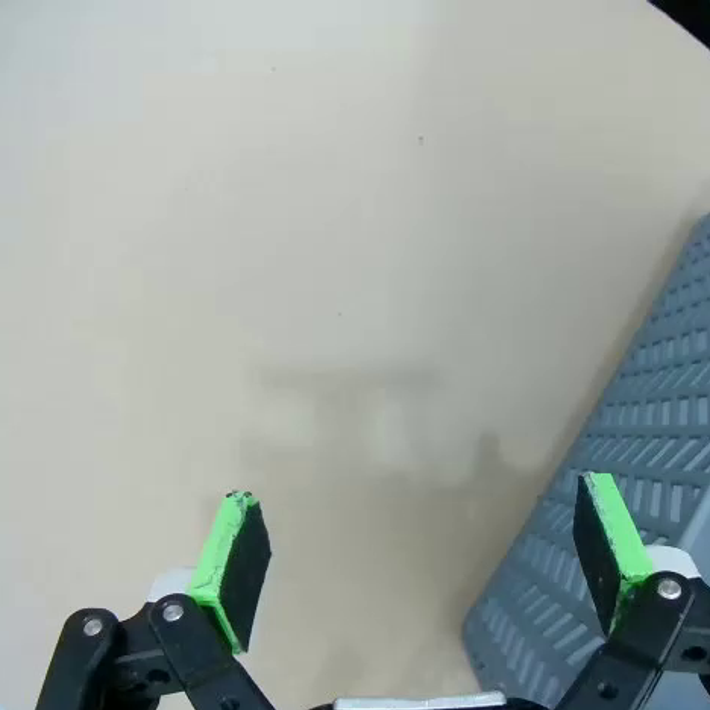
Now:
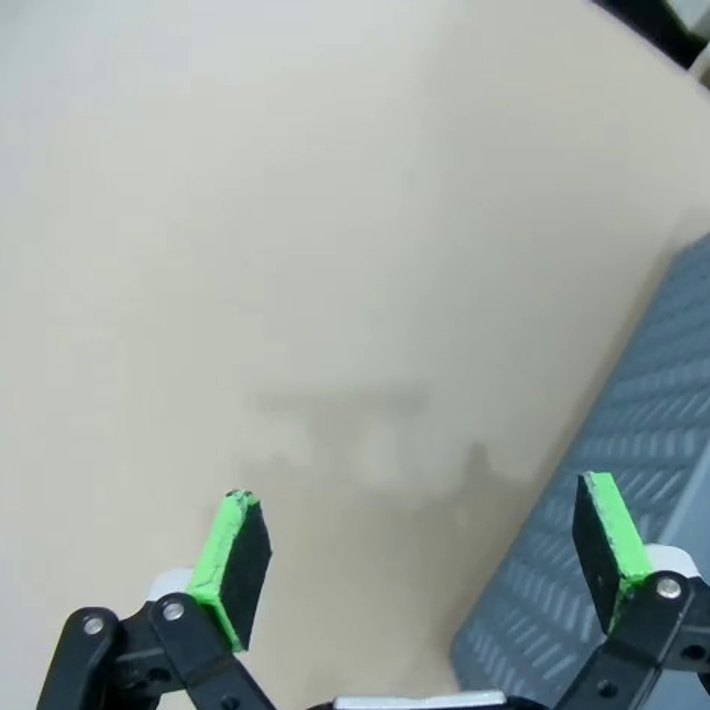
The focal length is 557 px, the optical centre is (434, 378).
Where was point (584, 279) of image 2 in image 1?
[601, 247]
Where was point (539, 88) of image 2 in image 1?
[550, 49]
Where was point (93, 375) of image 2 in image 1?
[89, 356]
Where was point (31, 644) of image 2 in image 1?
[33, 633]
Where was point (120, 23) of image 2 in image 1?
out of view
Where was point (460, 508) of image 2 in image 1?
[472, 489]
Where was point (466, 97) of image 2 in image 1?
[473, 59]
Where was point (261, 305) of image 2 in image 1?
[261, 279]
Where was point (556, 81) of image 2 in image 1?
[567, 41]
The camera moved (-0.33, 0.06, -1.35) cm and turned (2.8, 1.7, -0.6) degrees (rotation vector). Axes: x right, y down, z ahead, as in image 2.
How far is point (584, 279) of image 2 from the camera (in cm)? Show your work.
In image 1: (601, 247)
Lens distortion: too large to triangulate
Estimated depth ≈ 29.4 cm
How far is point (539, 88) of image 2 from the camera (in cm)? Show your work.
In image 1: (550, 49)
Lens distortion: too large to triangulate
Estimated depth ≈ 30.0 cm
